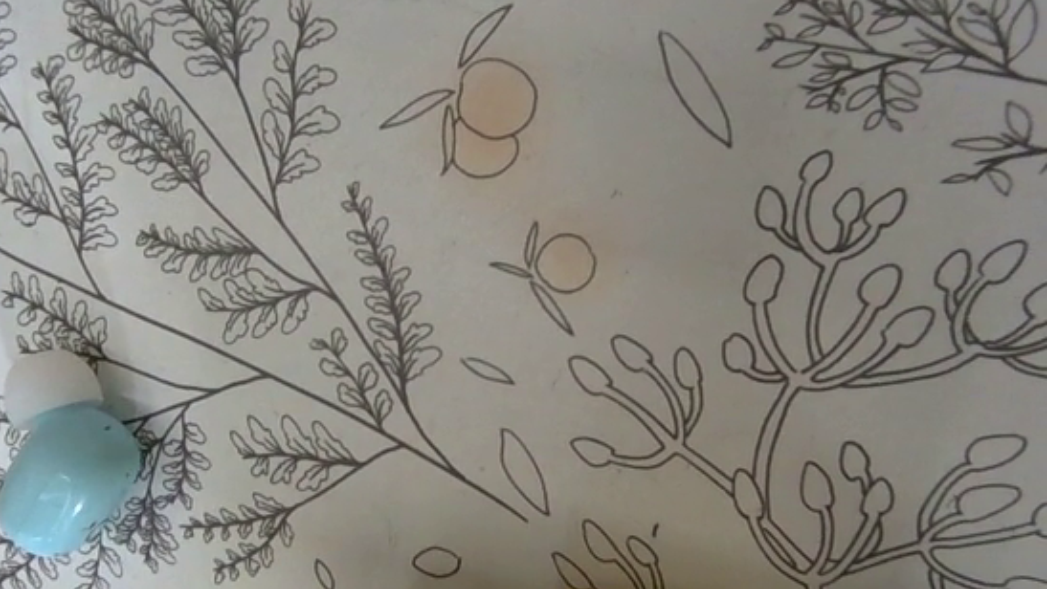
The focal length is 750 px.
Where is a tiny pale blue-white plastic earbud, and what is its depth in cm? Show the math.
Pixel: (71, 477)
Opposite edges: (61, 553), (77, 359)
Size in pixels = sqrt((77 - 61)**2 + (553 - 359)**2) = 195 px
True size ~ 2.6 cm
Depth = focal length * true size / size in pixels = 750 * 2.6 / 195 = 10.0 cm
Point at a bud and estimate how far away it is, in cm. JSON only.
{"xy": [590, 375], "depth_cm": 8.8}
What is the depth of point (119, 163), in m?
0.10
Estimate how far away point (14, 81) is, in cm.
10.3
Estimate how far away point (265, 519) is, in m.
0.10
